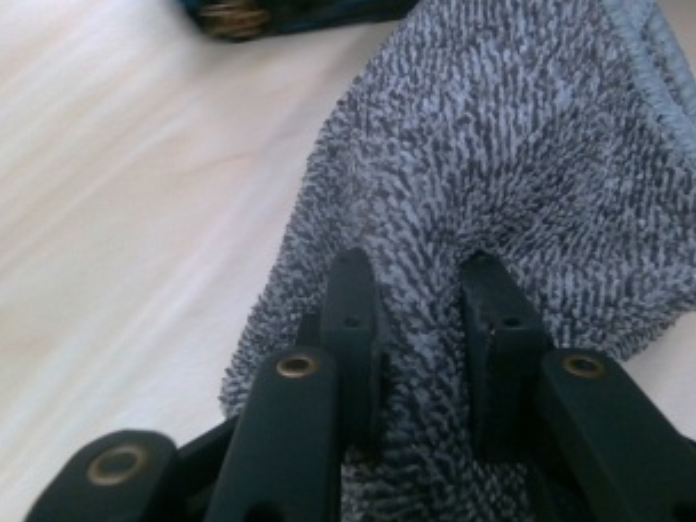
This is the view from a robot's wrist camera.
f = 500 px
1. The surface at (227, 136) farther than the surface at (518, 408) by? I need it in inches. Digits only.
3.5
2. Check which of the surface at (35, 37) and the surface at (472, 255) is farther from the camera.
surface at (35, 37)
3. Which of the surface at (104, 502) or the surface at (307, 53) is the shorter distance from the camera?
surface at (104, 502)
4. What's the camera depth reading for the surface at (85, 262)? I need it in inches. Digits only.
5.9
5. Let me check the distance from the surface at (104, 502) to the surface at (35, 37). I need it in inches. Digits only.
7.0
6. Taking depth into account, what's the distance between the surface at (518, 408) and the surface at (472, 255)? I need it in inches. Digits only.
1.2
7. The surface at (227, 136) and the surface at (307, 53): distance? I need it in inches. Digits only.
1.6
